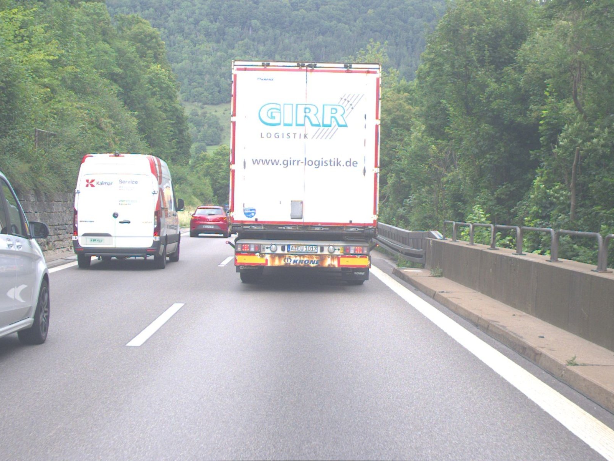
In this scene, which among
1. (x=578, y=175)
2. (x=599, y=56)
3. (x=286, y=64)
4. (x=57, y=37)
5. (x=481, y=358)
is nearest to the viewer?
(x=481, y=358)

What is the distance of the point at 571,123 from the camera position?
130ft

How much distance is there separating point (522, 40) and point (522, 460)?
148 feet

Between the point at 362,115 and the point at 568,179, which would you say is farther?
the point at 568,179

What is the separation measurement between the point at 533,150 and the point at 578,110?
5294 millimetres

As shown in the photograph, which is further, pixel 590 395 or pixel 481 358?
pixel 481 358

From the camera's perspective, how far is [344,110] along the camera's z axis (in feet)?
71.1

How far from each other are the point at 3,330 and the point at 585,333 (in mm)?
6287

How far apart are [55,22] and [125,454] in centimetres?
4326

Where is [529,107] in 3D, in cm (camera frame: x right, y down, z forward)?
(772, -424, 4569)

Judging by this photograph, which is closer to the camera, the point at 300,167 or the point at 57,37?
the point at 300,167

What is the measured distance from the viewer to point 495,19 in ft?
167

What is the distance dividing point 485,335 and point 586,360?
3939 mm

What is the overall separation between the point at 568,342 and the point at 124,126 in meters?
40.1

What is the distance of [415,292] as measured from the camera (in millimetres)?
22995

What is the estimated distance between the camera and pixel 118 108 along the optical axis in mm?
52780

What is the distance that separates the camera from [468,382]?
11397 mm

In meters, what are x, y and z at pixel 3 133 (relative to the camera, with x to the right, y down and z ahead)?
(-7.02, -2.24, 30.35)

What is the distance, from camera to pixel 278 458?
793 cm

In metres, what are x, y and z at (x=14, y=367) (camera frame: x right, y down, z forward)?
(-2.67, 1.24, 11.99)

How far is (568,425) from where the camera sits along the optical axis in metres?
9.18

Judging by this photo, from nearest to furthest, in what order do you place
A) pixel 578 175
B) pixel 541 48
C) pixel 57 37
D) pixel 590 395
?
pixel 590 395, pixel 578 175, pixel 57 37, pixel 541 48

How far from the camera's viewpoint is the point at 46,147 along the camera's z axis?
3438cm
